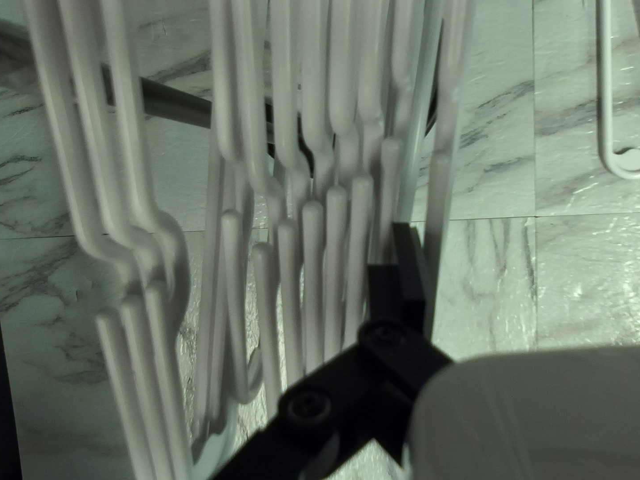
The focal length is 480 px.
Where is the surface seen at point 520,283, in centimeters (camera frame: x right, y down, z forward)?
(14.5, 3.1, 34.3)

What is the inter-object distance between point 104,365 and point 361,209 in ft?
1.250

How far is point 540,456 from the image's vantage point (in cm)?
6.5

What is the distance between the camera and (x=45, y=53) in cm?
10.4

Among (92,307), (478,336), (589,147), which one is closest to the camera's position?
(589,147)

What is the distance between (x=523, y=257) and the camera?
13.42 inches

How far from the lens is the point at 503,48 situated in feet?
1.085

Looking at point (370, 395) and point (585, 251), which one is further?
point (585, 251)

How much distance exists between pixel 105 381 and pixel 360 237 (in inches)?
15.06

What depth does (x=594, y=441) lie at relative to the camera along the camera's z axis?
66mm

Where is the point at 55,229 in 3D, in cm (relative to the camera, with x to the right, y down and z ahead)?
(-22.6, -0.9, 43.6)

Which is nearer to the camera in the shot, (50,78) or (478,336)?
(50,78)

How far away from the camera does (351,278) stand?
0.470ft

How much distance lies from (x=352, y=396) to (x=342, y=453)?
14 mm

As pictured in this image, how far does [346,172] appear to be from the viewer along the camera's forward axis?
13.5cm

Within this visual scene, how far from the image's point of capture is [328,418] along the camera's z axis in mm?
95

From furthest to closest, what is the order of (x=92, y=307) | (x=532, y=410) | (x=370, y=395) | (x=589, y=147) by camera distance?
(x=92, y=307), (x=589, y=147), (x=370, y=395), (x=532, y=410)

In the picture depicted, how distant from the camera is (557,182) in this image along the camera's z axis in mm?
330

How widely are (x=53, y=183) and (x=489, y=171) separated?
1.176ft

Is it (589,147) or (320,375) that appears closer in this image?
(320,375)

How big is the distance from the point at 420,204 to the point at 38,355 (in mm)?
365

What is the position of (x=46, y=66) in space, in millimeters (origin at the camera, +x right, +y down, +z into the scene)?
(-55, -35, 104)

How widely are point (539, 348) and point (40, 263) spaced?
0.422m
